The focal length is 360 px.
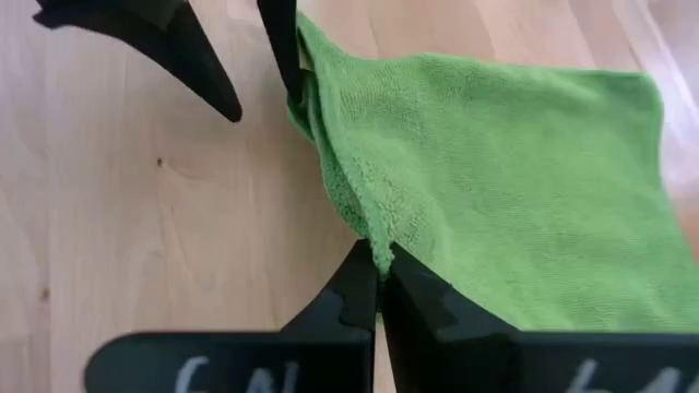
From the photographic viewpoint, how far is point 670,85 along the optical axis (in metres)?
0.30

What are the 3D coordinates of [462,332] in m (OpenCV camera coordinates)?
(0.017, 0.021, 0.055)

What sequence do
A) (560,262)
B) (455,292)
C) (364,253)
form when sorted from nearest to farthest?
(455,292), (364,253), (560,262)

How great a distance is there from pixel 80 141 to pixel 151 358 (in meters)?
0.19

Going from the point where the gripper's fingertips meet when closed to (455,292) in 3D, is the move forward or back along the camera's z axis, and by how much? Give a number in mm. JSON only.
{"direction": "back", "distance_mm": 39}

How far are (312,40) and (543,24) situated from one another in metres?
0.21

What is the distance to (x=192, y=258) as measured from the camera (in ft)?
0.57

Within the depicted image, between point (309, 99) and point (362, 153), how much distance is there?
0.04 metres

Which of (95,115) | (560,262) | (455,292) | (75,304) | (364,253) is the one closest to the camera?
(455,292)

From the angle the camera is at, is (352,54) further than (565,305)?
Yes

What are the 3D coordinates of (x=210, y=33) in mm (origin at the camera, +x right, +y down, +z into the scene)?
(-84, -98, 210)

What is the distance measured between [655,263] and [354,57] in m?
0.23

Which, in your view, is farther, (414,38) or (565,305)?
(414,38)

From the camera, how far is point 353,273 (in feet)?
0.26

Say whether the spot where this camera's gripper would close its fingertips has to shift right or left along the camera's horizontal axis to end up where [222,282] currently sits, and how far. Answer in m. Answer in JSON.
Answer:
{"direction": "left", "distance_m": 0.074}

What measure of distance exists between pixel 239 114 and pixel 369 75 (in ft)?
0.27

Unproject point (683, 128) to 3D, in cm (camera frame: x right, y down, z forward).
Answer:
(27.6, -5.8, 29.4)

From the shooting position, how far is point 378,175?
0.609 feet

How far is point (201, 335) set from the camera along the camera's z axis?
1.42 inches

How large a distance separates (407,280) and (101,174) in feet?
0.56

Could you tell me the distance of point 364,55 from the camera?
0.765 ft

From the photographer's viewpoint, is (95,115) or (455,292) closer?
(455,292)

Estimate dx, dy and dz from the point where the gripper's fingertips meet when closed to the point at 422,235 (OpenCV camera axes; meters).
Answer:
(0.026, 0.001, 0.073)

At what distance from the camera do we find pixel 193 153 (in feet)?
0.62

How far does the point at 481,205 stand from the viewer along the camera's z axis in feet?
0.70

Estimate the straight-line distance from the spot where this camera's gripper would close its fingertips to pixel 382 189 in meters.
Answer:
0.08

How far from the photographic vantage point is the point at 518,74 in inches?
9.14
